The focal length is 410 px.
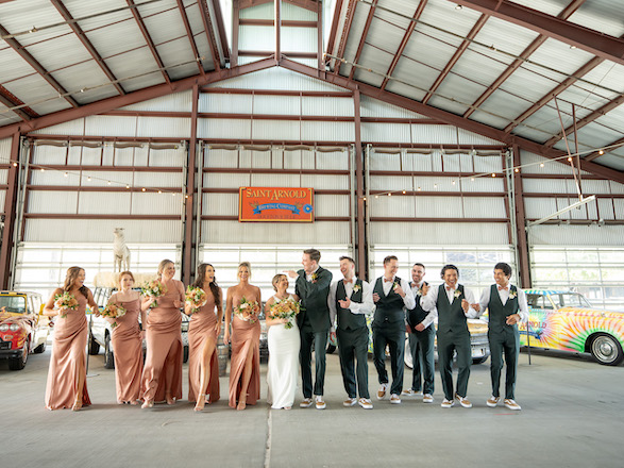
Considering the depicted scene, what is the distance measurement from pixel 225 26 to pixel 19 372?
1339cm

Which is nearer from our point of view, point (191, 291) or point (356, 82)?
point (191, 291)

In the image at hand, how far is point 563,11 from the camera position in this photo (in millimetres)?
9750

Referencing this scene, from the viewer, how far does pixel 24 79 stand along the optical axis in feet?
43.2

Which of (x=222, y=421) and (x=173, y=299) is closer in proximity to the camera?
(x=222, y=421)

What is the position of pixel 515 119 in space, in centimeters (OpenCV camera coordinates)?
(753, -424, 1536)

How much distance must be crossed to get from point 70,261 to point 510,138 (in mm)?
17107

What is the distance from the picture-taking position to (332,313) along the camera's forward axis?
192 inches

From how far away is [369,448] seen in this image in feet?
11.1

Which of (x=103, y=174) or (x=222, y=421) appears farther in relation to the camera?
(x=103, y=174)

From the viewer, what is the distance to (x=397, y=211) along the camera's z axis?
51.4ft

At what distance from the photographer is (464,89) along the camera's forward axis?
48.5ft

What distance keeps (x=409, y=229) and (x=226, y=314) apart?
11.8 meters

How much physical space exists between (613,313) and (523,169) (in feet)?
30.1

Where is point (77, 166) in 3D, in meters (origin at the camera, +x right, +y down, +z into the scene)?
(-8.62, -2.47, 15.04)

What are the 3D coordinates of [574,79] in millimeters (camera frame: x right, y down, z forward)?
(7644, -4505, 12079)

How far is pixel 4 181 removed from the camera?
14.7 metres

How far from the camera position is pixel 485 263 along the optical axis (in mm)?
15623

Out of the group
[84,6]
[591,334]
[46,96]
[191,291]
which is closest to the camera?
[191,291]

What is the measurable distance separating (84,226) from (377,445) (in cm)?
1433

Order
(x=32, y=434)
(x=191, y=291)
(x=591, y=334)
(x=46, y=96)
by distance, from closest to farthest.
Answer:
(x=32, y=434) → (x=191, y=291) → (x=591, y=334) → (x=46, y=96)

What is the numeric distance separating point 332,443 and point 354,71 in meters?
15.0

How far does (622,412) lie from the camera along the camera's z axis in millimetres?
4630
